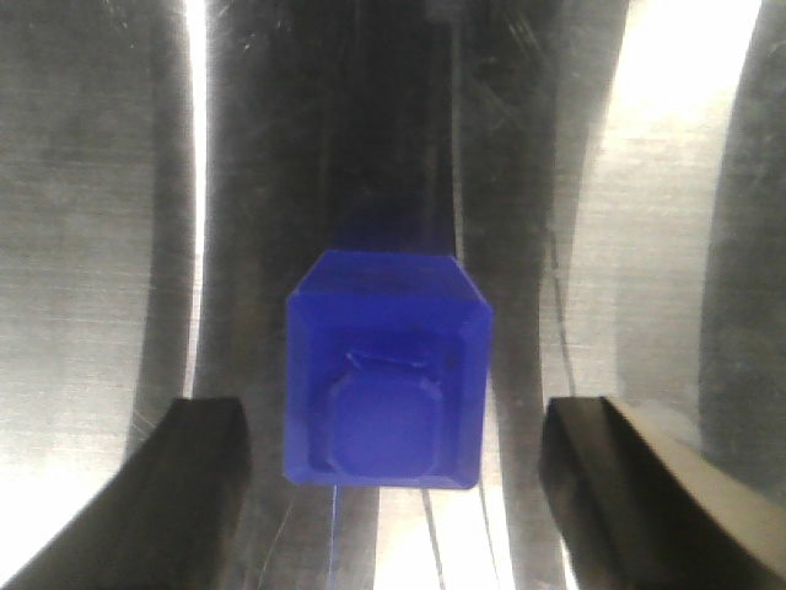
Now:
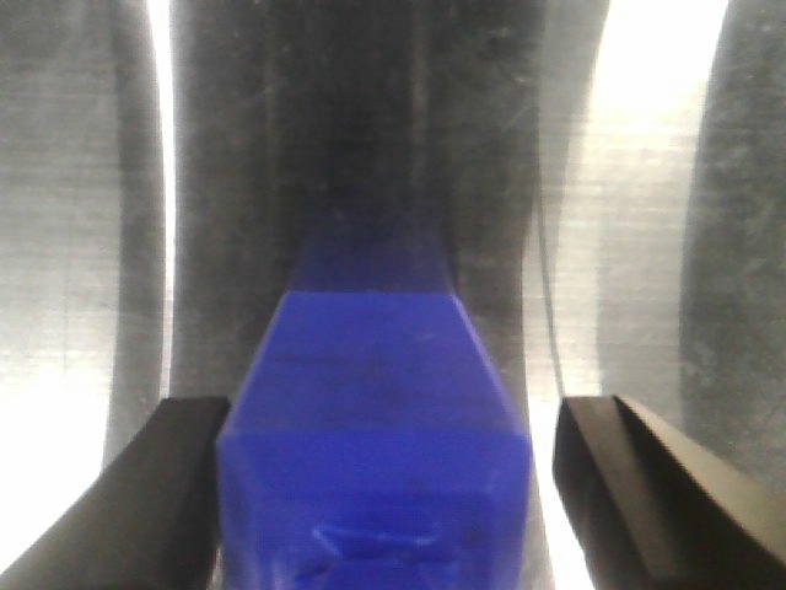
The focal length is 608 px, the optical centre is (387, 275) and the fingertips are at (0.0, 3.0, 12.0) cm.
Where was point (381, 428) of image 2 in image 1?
[389, 297]
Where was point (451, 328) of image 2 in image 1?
[447, 267]
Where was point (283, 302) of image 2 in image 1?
[322, 256]
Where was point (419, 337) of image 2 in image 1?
[423, 269]
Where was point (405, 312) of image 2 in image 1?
[414, 263]
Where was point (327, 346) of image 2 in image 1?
[353, 272]
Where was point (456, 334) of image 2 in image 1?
[450, 269]
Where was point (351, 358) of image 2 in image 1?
[371, 276]
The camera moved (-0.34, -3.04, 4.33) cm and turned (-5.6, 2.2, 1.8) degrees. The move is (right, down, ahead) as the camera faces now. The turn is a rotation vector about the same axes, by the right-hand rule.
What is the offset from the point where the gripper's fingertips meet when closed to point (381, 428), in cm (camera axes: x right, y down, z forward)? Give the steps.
Match in image 1: (389, 297)
Lens distortion: small
Corrected for the turn = (389, 297) rotated by (5.6, -2.2, -1.8) degrees = (365, 238)
Disparity in y = 238 - 428 = -190 px
Pixels from centre = 238 - 275 = -37 px
Depth = (focal length · move down - pixels from centre · move ahead) / disparity = (608 · (-3.04) - (-37) · 4.33) / (-190) = (-1848.32 - (-160.21)) / (-190) = -1688.11 / (-190) = 8.9 cm
Right of the camera = (x - centre x) · depth / focal length = (381 - 387) · 8.9 / 608 = -0.1 cm
Down from the camera = (y - centre y) · depth / focal length = (428 - 275) · 8.9 / 608 = 2.2 cm
From the fingertips = (right, down, depth) - fingertips = (-0.1, 2.2, 8.9) - (0.0, 3.0, 12.0) = (-0.1, -0.8, -3.1) cm
Between the fingers? no
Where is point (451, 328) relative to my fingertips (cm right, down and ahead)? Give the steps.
Match in image 1: (447, 267)
Lens distortion: small
Corrected for the turn = (447, 267) rotated by (5.6, -2.2, -1.8) degrees = (423, 206)
Disparity in y = 206 - 328 = -122 px
Pixels from centre = 206 - 275 = -69 px
Depth = (focal length · move down - pixels from centre · move ahead) / disparity = (608 · (-3.04) - (-69) · 4.33) / (-122) = (-1848.32 - (-298.77)) / (-122) = -1549.55 / (-122) = 12.7 cm
Right of the camera = (x - centre x) · depth / focal length = (451 - 387) · 12.7 / 608 = 1.3 cm
Down from the camera = (y - centre y) · depth / focal length = (328 - 275) · 12.7 / 608 = 1.1 cm
From the fingertips = (right, down, depth) - fingertips = (1.3, 1.1, 12.7) - (0.0, 3.0, 12.0) = (1.3, -1.9, 0.7) cm
Between the fingers? maybe
